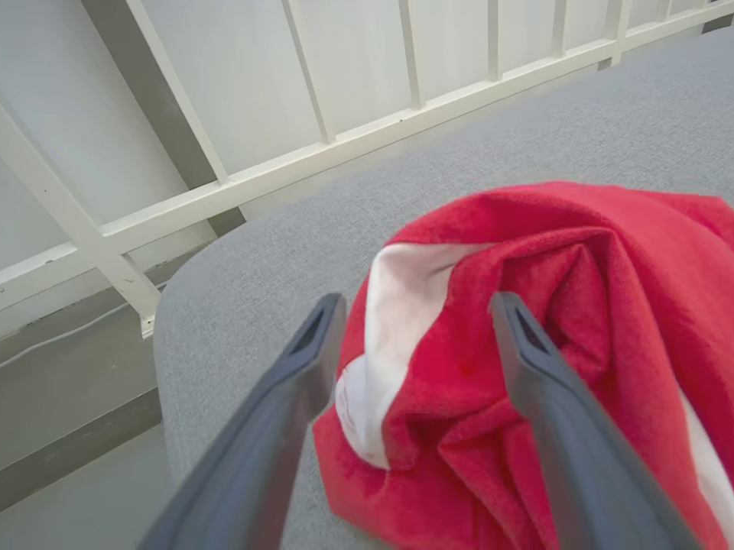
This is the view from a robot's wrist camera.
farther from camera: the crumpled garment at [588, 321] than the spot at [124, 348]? nope
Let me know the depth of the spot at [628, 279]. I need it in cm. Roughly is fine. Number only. 10
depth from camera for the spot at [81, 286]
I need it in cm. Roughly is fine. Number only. 73
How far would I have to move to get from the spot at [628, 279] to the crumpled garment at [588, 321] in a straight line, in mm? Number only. 16
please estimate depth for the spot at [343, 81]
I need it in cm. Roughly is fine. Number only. 69
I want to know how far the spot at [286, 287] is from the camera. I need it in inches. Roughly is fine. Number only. 9
